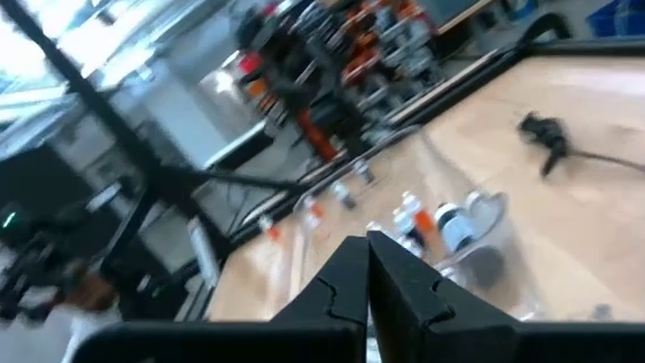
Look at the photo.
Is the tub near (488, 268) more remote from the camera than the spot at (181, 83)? no
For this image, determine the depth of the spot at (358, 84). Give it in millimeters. The camera is separated from the spot at (358, 84) by 2318 millimeters.
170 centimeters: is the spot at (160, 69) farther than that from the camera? yes
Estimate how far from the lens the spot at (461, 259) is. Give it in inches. From the viewpoint of this photo, the spot at (461, 259) is 12.2 inches away.
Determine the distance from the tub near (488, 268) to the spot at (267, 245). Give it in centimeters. The distance from the tub near (488, 268) to the spot at (267, 245) is 45.8 centimeters.
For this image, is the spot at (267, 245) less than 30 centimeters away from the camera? no
